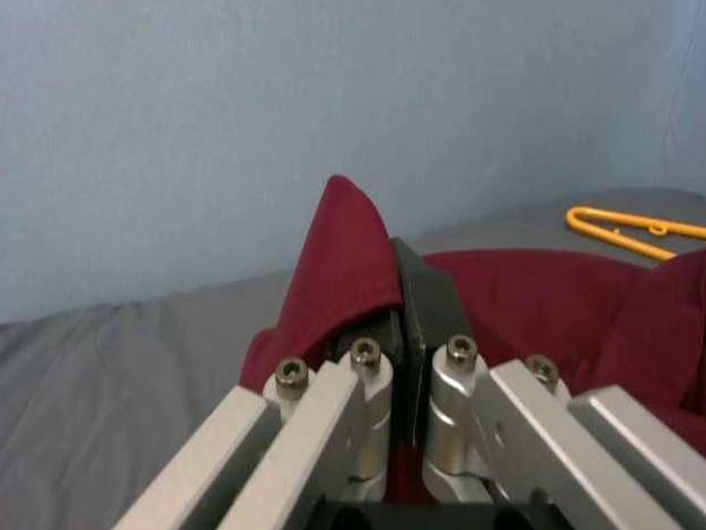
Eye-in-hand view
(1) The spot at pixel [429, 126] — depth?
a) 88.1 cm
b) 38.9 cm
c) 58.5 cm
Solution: c
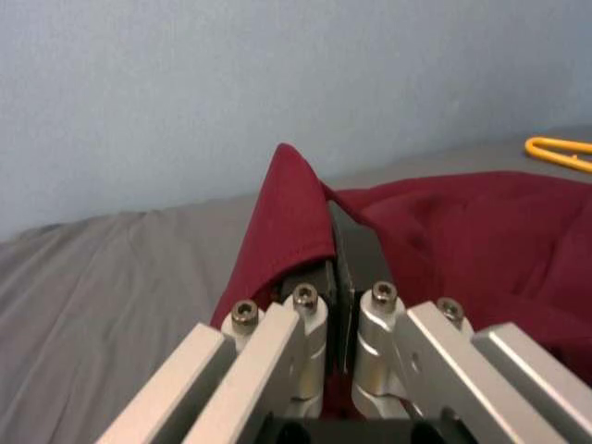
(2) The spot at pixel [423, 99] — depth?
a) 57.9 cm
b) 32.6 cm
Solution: a
